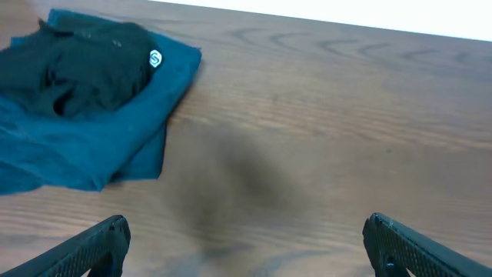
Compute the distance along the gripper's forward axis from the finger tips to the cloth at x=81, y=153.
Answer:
~16.9 cm
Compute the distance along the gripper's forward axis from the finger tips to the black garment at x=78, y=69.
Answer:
~22.6 cm
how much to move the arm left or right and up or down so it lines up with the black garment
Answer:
20.0 cm to the left; 1.7 cm up
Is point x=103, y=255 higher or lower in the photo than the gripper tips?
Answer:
lower
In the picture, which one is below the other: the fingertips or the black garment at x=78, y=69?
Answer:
the fingertips
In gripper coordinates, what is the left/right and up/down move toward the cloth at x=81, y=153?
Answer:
18.6 cm to the left; 6.4 cm down
